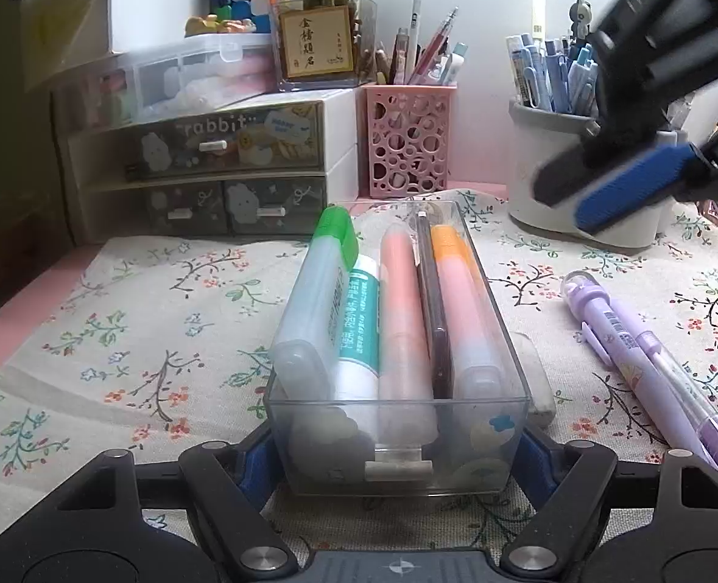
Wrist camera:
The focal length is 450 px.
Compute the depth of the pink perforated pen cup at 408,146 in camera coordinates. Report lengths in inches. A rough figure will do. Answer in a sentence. Along the camera's viewing axis, the pink perforated pen cup at 408,146 is 14 in out.
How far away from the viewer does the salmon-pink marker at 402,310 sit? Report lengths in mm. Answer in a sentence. Measured from the camera, the salmon-pink marker at 402,310 is 151 mm away.
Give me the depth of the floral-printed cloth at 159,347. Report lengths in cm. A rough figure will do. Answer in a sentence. The estimated depth of the floral-printed cloth at 159,347 from the camera is 21 cm.
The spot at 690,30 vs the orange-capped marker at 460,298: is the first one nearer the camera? yes
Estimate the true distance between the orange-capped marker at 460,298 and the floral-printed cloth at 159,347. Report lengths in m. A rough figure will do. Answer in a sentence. From the orange-capped marker at 460,298 to the floral-printed cloth at 159,347 it is 0.15 m.
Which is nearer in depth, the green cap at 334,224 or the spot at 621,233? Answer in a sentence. Of the green cap at 334,224 and the spot at 621,233, nearest the camera position is the green cap at 334,224.
